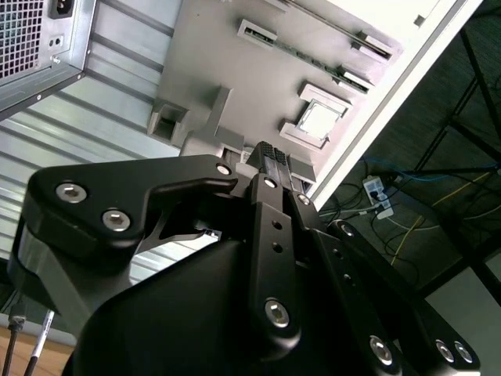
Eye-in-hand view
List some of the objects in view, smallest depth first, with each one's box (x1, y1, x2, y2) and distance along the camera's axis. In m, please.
1. metal power supply: [0, 0, 96, 120], 0.271 m
2. white power strip: [362, 175, 394, 219], 1.319 m

